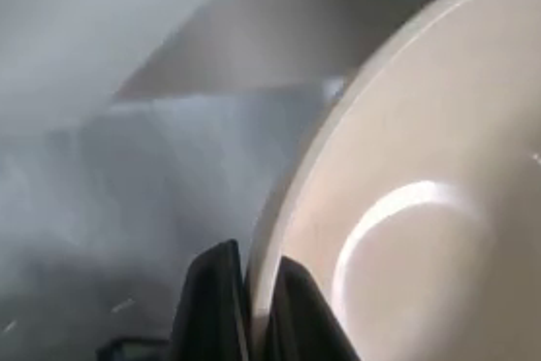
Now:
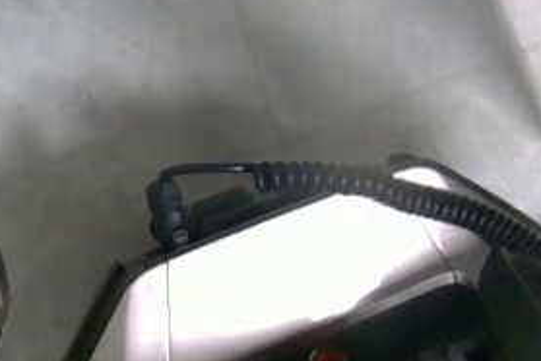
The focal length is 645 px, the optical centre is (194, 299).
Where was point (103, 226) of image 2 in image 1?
out of view
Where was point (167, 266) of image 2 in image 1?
out of view
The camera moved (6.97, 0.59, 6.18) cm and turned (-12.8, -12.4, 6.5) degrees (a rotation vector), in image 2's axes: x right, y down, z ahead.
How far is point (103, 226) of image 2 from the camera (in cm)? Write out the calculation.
Match in image 1: out of view, so can't triangulate
Depth by eye ≈ 65.9 cm
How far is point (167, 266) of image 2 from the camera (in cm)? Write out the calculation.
Match in image 1: out of view, so can't triangulate
Depth by eye ≈ 44.3 cm
